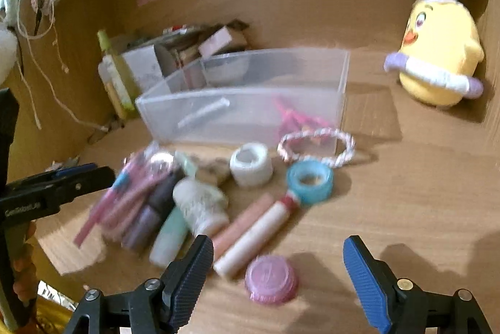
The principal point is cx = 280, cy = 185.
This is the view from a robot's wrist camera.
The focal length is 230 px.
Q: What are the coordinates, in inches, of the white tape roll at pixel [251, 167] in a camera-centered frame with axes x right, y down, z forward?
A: (-0.8, -0.5, 7.6)
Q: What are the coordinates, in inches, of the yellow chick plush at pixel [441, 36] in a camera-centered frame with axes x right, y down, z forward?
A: (8.3, -7.4, 7.1)
